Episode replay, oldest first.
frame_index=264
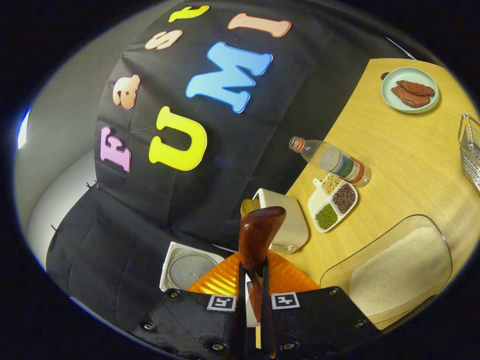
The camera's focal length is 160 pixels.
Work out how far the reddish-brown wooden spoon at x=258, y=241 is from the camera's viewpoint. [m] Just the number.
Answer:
0.093
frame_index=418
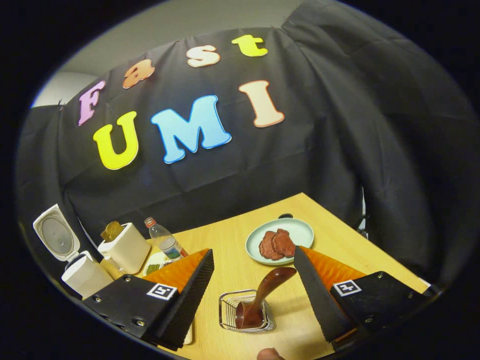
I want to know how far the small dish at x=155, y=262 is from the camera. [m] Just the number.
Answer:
0.469
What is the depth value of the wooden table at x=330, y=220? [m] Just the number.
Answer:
0.419
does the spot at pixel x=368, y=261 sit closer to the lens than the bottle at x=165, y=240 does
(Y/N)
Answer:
Y.
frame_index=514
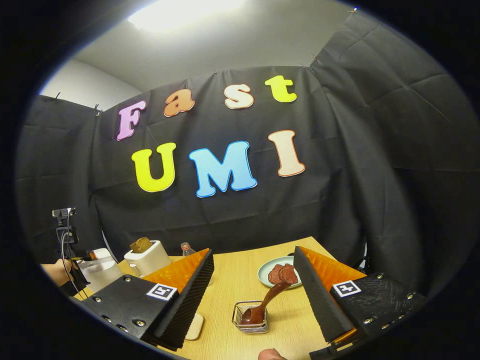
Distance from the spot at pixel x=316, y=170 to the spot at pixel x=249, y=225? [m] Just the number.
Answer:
0.523
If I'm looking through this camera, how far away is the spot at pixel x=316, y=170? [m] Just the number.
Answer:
0.857
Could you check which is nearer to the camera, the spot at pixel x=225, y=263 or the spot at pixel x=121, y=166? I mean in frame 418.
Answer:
spot at pixel x=225, y=263
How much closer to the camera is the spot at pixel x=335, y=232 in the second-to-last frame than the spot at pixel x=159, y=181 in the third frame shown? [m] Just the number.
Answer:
0.533
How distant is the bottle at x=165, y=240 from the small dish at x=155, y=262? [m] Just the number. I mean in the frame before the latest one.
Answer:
0.215
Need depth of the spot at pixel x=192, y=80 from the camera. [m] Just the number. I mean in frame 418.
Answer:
0.674
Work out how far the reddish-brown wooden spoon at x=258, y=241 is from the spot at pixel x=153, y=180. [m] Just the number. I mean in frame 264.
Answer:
0.918
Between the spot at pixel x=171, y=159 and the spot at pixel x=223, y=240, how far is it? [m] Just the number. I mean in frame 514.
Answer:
0.617
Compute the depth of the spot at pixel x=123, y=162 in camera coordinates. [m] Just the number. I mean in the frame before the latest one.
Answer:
0.698
